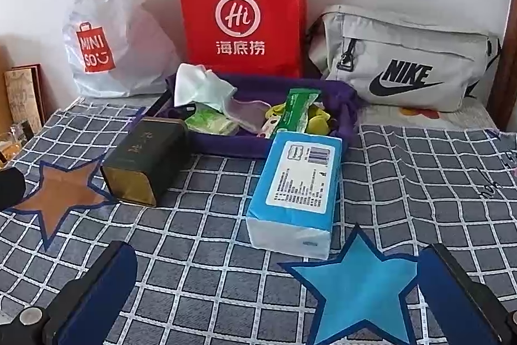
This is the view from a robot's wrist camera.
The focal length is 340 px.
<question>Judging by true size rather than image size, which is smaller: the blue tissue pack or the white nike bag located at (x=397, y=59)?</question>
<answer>blue tissue pack</answer>
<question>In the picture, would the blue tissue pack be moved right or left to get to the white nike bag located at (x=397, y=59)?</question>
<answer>right</answer>
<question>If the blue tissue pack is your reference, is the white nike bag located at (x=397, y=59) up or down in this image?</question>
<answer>up</answer>
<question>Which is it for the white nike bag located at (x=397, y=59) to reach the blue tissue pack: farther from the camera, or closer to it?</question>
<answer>closer</answer>
